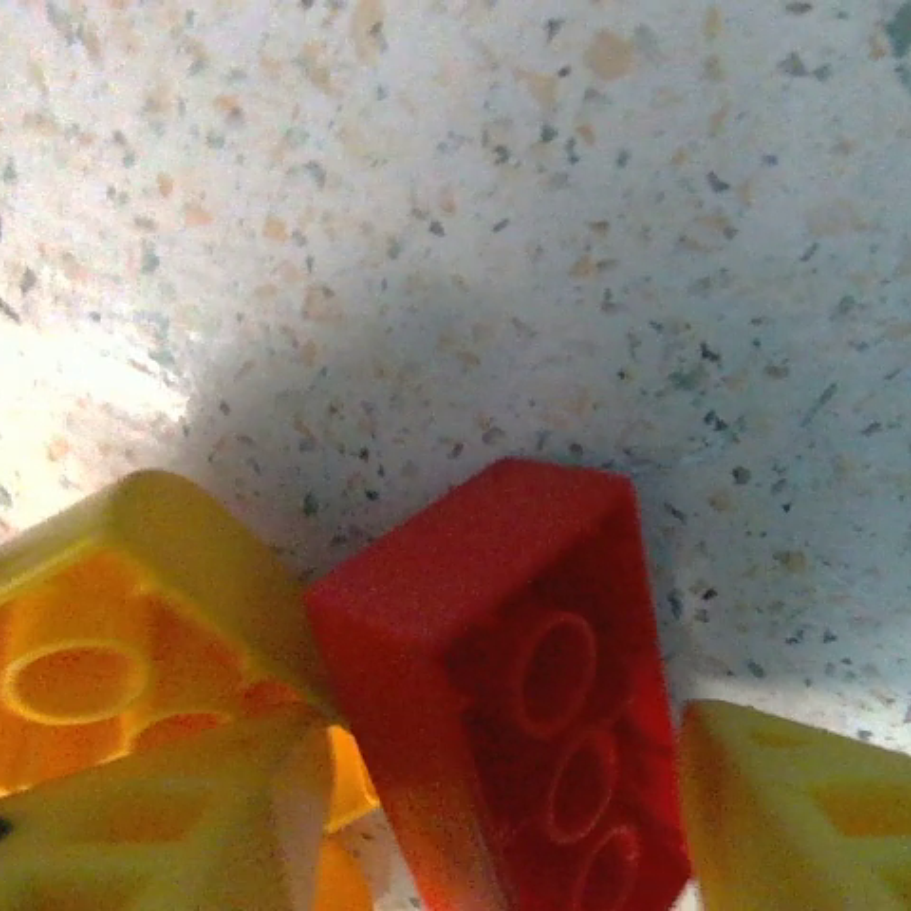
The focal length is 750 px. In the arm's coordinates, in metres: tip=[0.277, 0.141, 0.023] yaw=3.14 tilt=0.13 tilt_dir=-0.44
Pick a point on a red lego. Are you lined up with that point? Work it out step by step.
Red lego: at (486, 636)
Where the gripper would land: (503, 738)
Error right in the picture ≈ 0.000 m
Error up in the picture ≈ 0.027 m
Picture right, in the arm's axes = (cos(yaw), sin(yaw)) = (cos(3.14), sin(3.14)) = (-1.000, 0.002)
Picture up, in the arm's axes = (-sin(yaw), cos(yaw)) = (-0.002, -1.000)
Move = error right × picture right + error up × picture up = 0.000 × (-1.000, 0.002) + 0.027 × (-0.002, -1.000) = (0.000, -0.027) m
Target = tip + move = (0.277, 0.141) + (0.000, -0.027) = (0.277, 0.114) m
Length of the move = √(0.000² + (-0.027)²) = 0.027 m
Lined up (within 0.02 m)? 0.027 ≥ 0.02, so no
